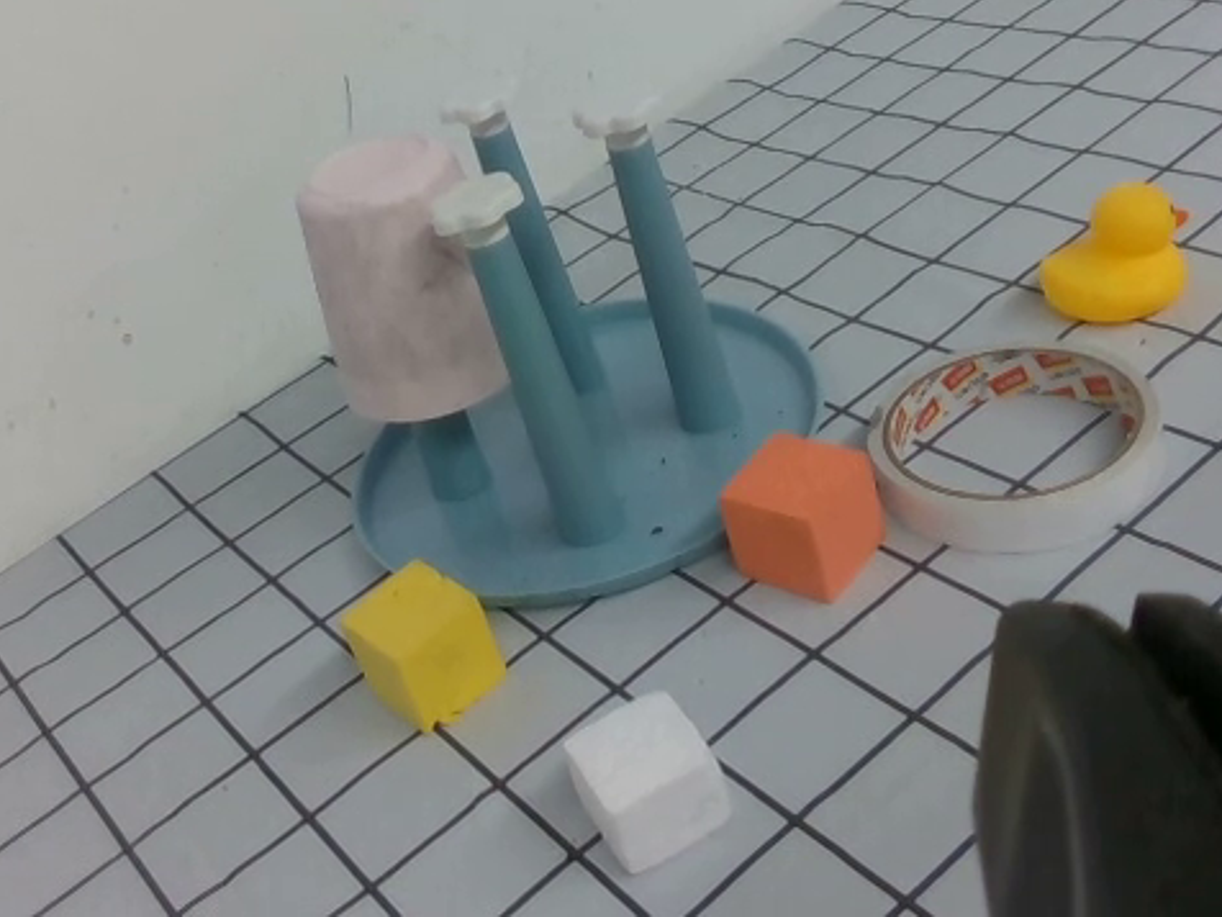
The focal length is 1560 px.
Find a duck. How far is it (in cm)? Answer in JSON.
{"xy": [1118, 273], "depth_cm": 58.3}
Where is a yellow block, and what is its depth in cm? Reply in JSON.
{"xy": [422, 640], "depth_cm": 49.2}
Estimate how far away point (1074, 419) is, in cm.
54.2
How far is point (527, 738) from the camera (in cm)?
49.2
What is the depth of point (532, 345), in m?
0.52
